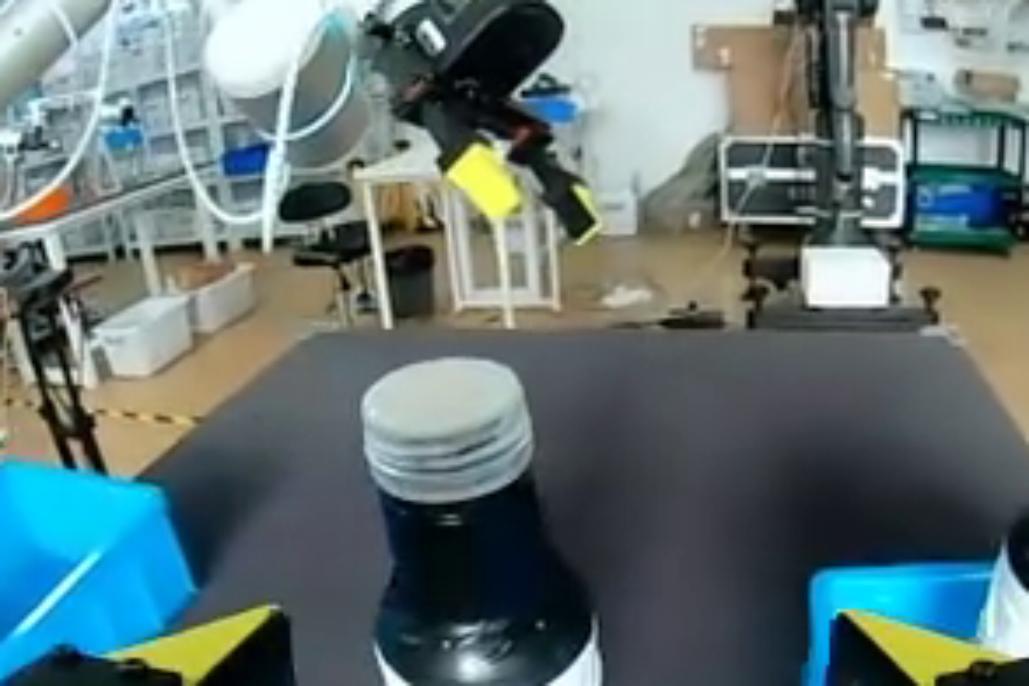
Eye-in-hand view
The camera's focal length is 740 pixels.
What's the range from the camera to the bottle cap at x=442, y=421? Approx. 16.1 cm.
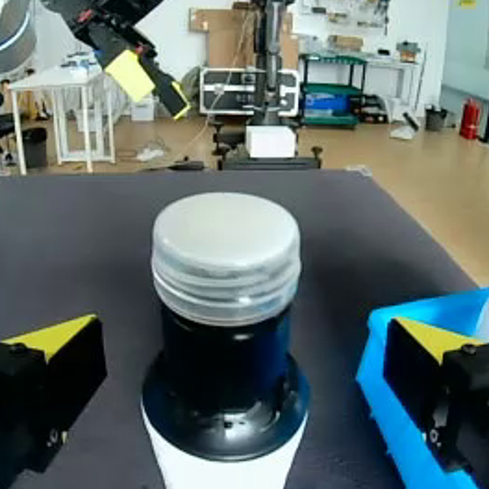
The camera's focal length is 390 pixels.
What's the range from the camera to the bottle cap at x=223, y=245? Approx. 9.4 cm.
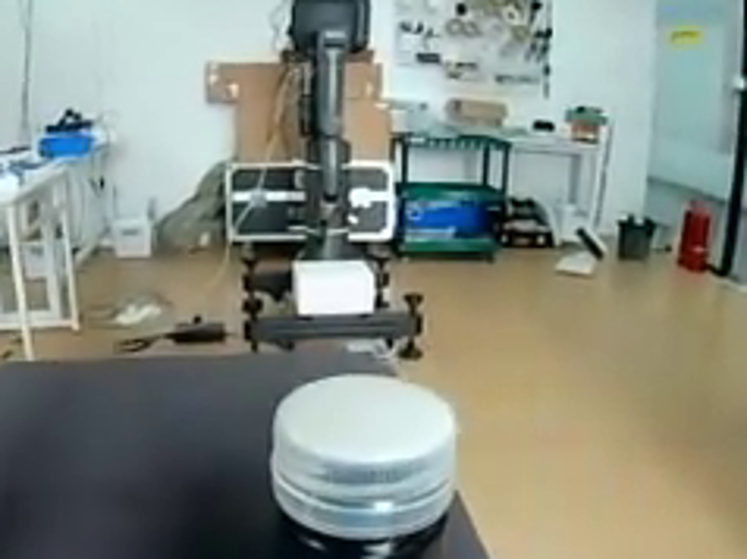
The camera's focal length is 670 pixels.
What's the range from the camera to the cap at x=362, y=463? Approx. 12.9 cm.
